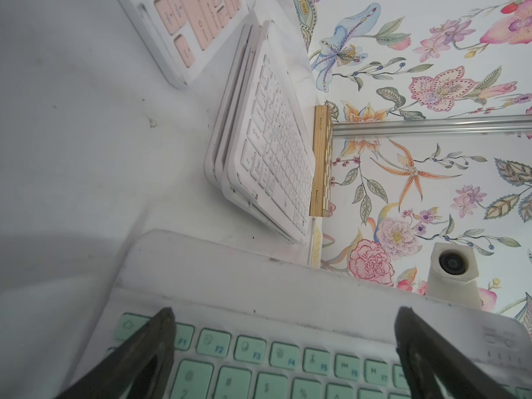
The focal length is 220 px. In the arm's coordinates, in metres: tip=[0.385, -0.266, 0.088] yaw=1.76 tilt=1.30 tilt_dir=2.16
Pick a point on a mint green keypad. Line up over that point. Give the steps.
Mint green keypad: pixel (213, 344)
Where the gripper would land: (150, 294)
Error right in the picture ≈ -0.010 m (measured parallel to the ground, though from here the point appears right of the landing spot)
Error up in the picture ≈ -0.009 m
Picture right, in the arm's axes = (cos(yaw), sin(yaw)) = (cos(1.76), sin(1.76)) = (-0.188, 0.982)
Picture up, in the arm's axes = (-sin(yaw), cos(yaw)) = (-0.982, -0.188)
Move = error right × picture right + error up × picture up = -0.010 × (-0.188, 0.982) + (-0.009) × (-0.982, -0.188) = (0.011, -0.008) m
Target = tip + move = (0.385, -0.266) + (0.011, -0.008) = (0.396, -0.274) m
Distance to move = √(0.011² + (-0.008)²) = 0.014 m
Lined up already (within 0.02 m)? 0.014 < 0.02, so yes
